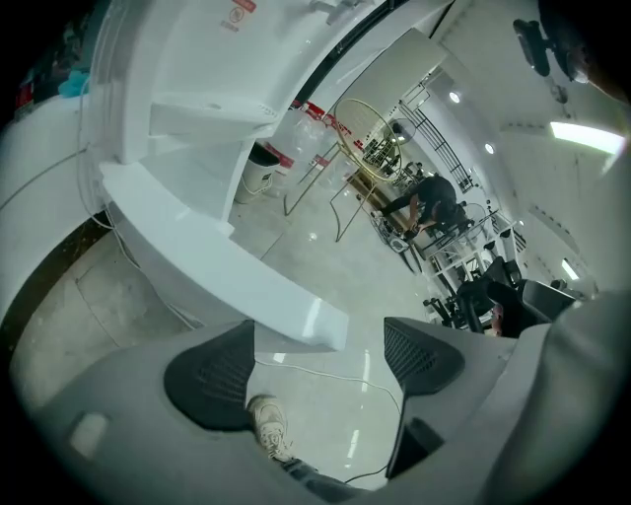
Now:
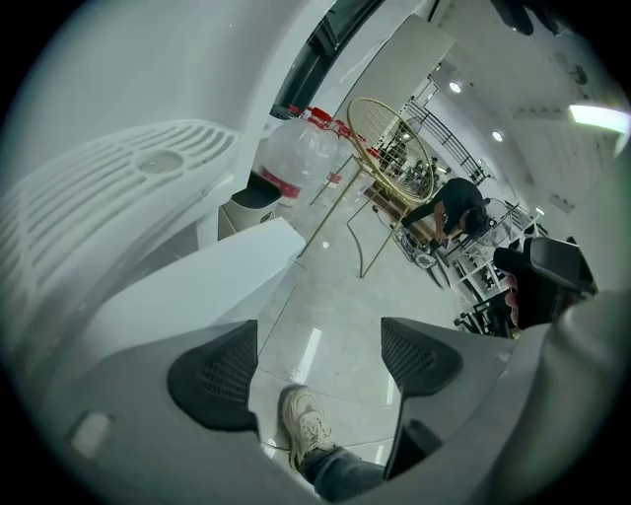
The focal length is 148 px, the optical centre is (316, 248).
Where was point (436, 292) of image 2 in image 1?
[408, 275]
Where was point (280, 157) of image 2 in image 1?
[282, 136]
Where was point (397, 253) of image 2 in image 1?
[374, 236]
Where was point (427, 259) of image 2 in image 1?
[400, 244]
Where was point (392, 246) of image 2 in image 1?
[370, 228]
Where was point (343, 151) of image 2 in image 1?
[331, 139]
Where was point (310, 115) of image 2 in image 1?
[307, 108]
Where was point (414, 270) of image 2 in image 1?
[388, 252]
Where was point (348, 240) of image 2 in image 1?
[329, 213]
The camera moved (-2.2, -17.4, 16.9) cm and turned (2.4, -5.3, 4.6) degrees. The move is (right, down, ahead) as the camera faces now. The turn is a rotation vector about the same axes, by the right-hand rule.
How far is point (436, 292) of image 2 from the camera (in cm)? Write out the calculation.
Match in image 1: (408, 275)
Lens distortion: too large to triangulate
Estimated depth: about 119.8 cm
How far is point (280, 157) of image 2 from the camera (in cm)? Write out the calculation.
Match in image 1: (282, 136)
Lens distortion: too large to triangulate
Estimated depth: about 45.7 cm
